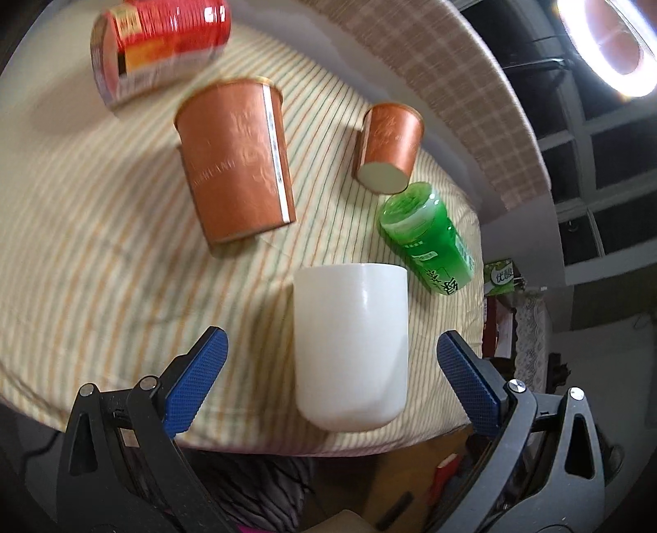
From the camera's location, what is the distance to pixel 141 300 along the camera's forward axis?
111 millimetres

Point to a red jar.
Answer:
(156, 45)

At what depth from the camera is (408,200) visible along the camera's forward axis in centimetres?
22.3

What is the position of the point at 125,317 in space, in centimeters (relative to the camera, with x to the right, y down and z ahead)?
(-11.2, 3.2, 10.2)

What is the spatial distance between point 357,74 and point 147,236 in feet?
1.067

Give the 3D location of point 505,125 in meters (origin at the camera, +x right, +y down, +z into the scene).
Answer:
(0.276, -0.211, 0.284)

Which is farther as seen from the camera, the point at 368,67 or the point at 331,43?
the point at 368,67

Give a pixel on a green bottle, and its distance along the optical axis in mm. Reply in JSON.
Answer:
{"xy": [427, 242], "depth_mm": 218}

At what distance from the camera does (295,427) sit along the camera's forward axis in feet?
0.484

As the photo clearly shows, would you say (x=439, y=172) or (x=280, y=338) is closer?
(x=280, y=338)

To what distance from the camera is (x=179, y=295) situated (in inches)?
4.96

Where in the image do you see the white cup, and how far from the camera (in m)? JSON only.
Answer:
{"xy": [351, 347], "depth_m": 0.118}

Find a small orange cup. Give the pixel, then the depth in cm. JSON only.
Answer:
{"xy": [388, 146], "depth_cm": 20.9}

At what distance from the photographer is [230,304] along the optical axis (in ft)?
0.473

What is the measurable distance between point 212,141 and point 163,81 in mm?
93

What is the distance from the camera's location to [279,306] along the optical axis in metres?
0.165

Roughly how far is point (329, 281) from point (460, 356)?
0.233 ft

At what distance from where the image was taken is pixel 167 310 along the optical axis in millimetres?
119

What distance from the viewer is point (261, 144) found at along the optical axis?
0.370ft

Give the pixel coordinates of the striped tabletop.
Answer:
(103, 246)

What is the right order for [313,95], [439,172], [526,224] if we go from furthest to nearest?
[526,224] → [439,172] → [313,95]

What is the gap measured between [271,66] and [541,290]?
1.112m

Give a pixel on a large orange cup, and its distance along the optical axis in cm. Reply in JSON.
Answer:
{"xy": [238, 160], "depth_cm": 10.8}
